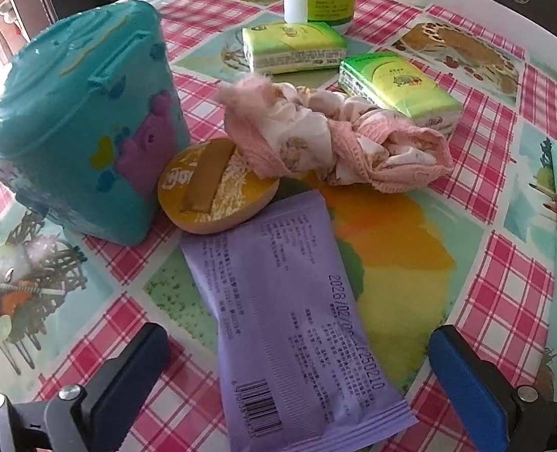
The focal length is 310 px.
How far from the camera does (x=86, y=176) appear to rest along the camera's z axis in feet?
0.282

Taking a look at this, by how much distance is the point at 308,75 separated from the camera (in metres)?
0.190

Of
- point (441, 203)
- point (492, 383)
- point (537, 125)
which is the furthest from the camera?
point (537, 125)

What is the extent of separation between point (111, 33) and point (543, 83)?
346 mm

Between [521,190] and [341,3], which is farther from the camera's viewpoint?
[341,3]

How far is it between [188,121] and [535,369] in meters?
0.222

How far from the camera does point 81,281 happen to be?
0.125m

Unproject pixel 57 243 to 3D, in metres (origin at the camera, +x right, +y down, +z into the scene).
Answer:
(-0.119, 0.008, 0.137)

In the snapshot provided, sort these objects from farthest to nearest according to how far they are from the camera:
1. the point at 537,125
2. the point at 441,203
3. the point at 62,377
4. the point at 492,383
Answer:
the point at 537,125, the point at 441,203, the point at 62,377, the point at 492,383

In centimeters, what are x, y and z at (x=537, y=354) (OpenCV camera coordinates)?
(11.4, 5.7, 9.3)

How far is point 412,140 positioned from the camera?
4.69 inches

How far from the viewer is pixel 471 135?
160mm

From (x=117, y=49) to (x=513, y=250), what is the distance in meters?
0.183

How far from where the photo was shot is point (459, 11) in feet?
0.951

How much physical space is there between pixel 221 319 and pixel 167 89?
9.2 centimetres

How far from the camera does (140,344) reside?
0.298 feet

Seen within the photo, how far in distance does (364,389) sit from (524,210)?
0.431 ft

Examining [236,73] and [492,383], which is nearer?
[492,383]

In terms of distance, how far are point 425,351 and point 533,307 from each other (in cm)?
6.3

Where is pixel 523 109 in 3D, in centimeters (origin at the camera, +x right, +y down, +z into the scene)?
(19.1, -9.5, 17.7)

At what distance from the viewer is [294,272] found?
109 millimetres

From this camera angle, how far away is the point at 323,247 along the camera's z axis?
0.113m

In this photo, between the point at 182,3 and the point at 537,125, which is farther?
the point at 182,3
